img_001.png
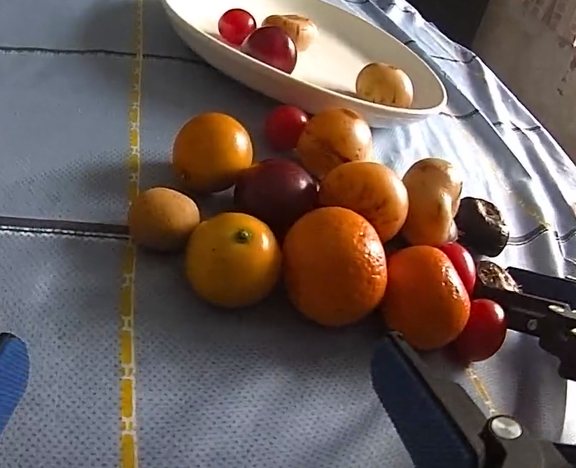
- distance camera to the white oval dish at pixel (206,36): 24.7cm.
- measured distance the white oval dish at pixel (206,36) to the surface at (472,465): 26.0cm.
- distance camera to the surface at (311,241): 16.0cm.
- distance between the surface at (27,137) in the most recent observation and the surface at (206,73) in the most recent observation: 13.9cm.
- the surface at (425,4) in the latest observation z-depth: 140.0cm.
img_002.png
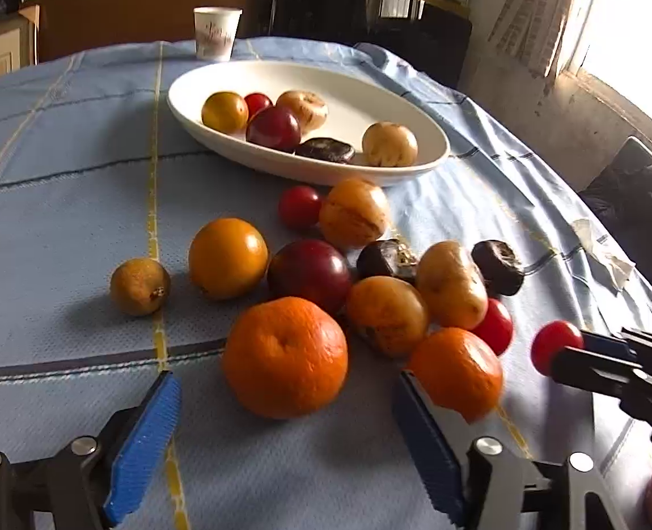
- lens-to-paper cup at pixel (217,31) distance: 40.6cm.
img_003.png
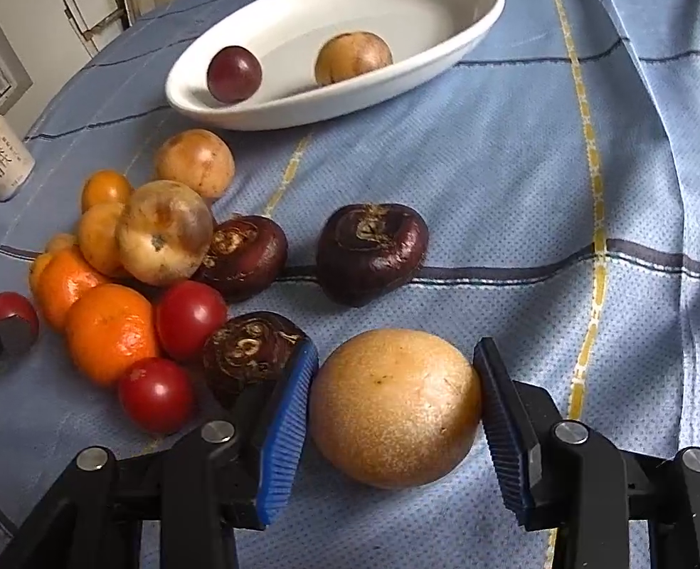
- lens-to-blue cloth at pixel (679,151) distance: 15.8cm.
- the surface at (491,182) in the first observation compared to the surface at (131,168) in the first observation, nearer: The surface at (131,168) in the first observation.
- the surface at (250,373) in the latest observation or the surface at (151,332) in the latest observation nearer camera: The surface at (250,373) in the latest observation.
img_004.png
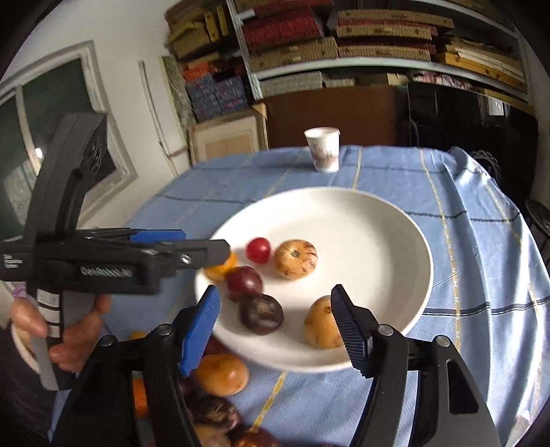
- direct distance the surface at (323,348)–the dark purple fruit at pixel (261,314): 6.0cm.
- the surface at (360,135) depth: 104.3cm.
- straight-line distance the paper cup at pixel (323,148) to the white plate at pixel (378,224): 21.6cm.
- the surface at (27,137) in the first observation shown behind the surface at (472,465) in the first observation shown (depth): 12.3cm.
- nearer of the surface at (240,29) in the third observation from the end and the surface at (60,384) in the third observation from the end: The surface at (60,384) in the third observation from the end.
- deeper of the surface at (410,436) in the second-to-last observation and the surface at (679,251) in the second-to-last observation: The surface at (679,251) in the second-to-last observation.
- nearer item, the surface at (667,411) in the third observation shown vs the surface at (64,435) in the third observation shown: The surface at (667,411) in the third observation shown.
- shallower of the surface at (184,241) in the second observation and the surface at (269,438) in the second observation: The surface at (269,438) in the second observation.
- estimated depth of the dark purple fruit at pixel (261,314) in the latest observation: 17.4cm.
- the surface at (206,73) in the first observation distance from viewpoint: 28.6cm.
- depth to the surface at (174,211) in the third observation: 16.2cm.
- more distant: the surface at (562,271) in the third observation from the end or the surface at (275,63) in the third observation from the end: The surface at (275,63) in the third observation from the end.
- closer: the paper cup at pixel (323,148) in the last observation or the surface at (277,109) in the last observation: The paper cup at pixel (323,148) in the last observation.
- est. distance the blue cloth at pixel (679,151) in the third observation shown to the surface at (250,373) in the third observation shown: 21.0cm.
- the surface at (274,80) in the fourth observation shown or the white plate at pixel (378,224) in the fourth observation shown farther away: The surface at (274,80) in the fourth observation shown.
